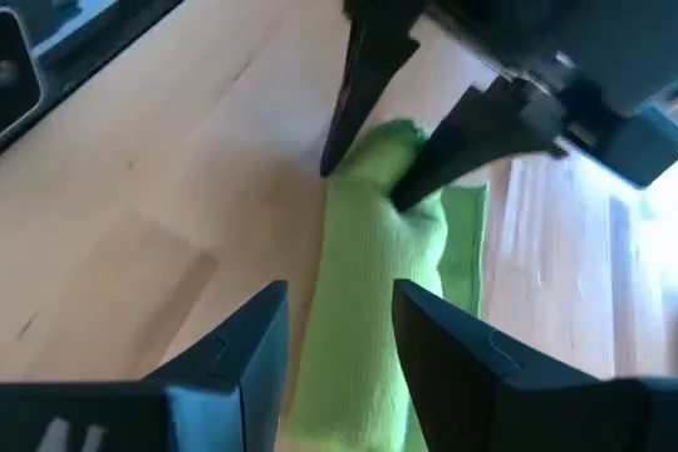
From the end effector fingertips to the lime-green towel @ 352,414 it is 63 mm.
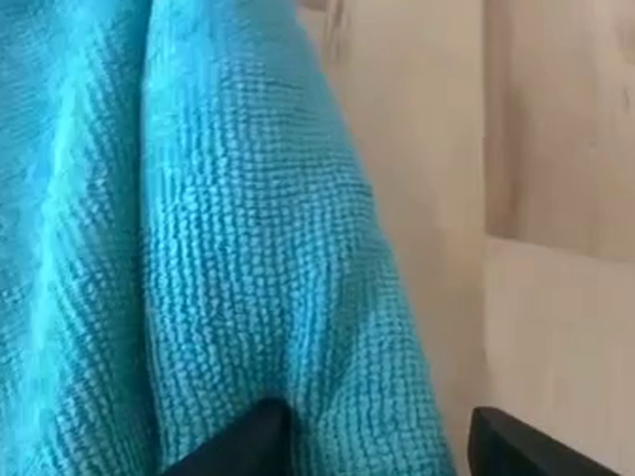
From the end effector fingertips to the teal towel @ 55,249 it is 70 mm.
